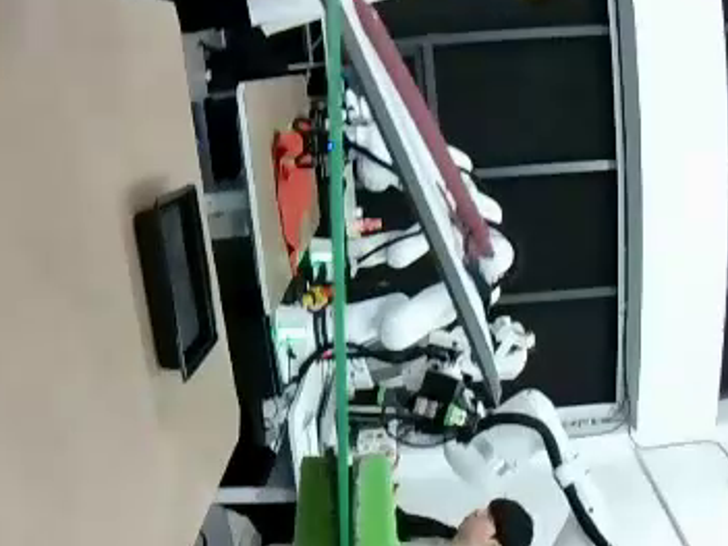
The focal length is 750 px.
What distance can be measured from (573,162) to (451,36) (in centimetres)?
108.2

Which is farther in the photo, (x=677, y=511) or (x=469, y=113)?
(x=469, y=113)

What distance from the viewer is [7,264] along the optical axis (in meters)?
0.465

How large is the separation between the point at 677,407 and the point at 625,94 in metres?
2.046

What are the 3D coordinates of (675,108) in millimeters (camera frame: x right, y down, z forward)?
(1826, -970, 4094)

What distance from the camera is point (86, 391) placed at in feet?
1.852

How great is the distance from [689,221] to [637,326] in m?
0.744

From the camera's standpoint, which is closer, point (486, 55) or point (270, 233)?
point (270, 233)

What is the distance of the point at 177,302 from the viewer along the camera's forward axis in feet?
2.535

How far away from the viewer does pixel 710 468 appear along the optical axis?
4.293m

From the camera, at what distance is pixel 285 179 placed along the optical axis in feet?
7.112

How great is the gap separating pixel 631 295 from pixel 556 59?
155.0 cm

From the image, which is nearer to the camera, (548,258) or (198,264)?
(198,264)

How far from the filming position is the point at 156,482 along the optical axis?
0.694 metres

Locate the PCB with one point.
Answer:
(341, 241)

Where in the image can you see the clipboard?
(403, 119)

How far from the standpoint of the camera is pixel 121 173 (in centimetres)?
67.8

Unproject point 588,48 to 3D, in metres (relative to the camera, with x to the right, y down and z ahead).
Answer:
(1.359, -1.364, 4.295)

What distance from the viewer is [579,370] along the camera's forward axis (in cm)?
491.5
